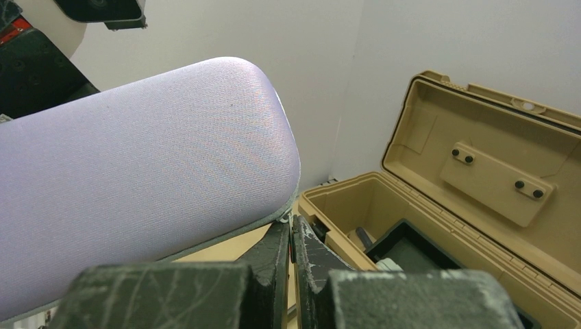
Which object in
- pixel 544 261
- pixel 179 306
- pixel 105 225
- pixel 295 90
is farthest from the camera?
pixel 295 90

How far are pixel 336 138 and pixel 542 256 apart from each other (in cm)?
58.7

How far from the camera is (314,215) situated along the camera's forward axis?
0.557 m

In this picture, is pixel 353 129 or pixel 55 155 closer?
pixel 55 155

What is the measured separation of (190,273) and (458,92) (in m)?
0.623

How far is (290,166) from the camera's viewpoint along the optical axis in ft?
0.355

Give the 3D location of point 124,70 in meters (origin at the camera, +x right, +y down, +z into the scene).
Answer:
(-0.304, -0.173, 0.522)

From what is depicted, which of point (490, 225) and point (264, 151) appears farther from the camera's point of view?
point (490, 225)

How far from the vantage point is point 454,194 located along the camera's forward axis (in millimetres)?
603

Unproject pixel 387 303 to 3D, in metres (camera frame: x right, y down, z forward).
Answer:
(0.010, 0.014, 0.031)

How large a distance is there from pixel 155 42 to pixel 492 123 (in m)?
0.623

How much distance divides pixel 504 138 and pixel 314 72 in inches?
17.73

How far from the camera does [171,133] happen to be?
0.341 feet

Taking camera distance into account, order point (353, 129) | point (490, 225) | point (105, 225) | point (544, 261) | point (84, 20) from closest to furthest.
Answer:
1. point (105, 225)
2. point (84, 20)
3. point (544, 261)
4. point (490, 225)
5. point (353, 129)

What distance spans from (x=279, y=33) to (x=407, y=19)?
29.1 centimetres

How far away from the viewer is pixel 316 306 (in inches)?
1.87

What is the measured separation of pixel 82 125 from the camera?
0.340 ft

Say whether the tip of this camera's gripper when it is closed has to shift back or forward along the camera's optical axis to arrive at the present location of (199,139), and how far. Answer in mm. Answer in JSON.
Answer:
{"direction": "back", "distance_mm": 44}

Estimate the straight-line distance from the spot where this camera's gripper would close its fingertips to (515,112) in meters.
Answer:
0.501

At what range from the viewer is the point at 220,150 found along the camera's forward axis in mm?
104

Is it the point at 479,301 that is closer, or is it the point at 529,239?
the point at 479,301

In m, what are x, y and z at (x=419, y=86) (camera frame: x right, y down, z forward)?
(0.257, -0.170, 0.617)

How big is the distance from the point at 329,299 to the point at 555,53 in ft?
2.105

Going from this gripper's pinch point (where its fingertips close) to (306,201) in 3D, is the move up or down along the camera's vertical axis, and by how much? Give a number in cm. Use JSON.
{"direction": "down", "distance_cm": 3.9}

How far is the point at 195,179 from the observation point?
101mm

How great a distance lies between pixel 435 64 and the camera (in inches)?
25.16

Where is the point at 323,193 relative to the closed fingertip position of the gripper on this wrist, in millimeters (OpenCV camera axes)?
(59, 27, 481)
